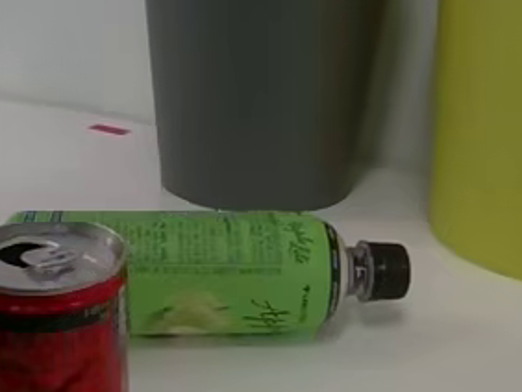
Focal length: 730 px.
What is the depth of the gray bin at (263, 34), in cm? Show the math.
True span ≈ 16.4 cm
Opposite edges: (150, 45), (376, 45)
Span in the image = 376 - 150 = 226 px
Distance from the camera = focal length × true span / span in the image = 730 × 16.4 / 226 = 53.0 cm
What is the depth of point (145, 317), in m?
0.36
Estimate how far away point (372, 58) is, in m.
0.54
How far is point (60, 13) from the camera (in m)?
0.79
